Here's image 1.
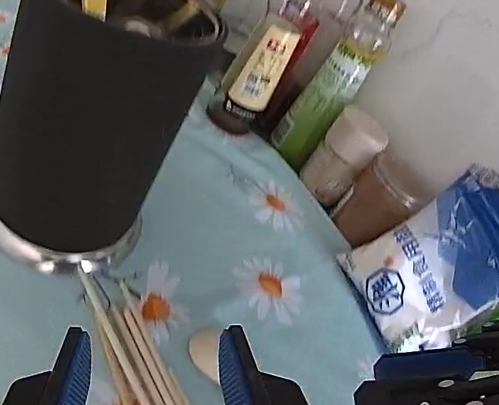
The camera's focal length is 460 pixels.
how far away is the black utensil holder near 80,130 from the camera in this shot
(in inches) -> ~8.1 inches.
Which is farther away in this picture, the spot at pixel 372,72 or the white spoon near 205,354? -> The spot at pixel 372,72.
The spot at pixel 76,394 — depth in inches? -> ~3.7 inches.
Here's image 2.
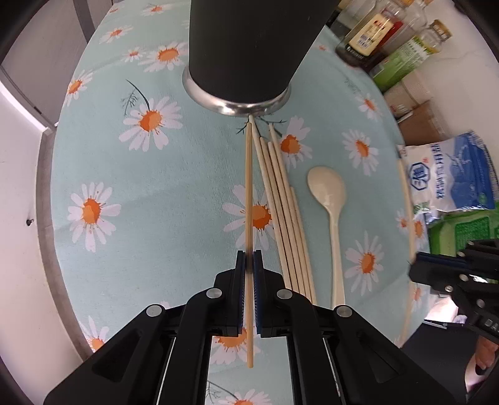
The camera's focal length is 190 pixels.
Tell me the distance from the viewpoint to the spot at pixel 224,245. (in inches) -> ~5.8 inches.
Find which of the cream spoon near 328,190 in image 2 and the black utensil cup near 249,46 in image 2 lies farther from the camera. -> The cream spoon.
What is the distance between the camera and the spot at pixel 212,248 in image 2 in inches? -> ~5.7 inches.
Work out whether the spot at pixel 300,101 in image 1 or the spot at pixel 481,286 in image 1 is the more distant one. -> The spot at pixel 300,101 in image 1.
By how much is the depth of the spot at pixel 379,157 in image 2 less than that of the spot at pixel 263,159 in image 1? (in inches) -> 10.5 inches.
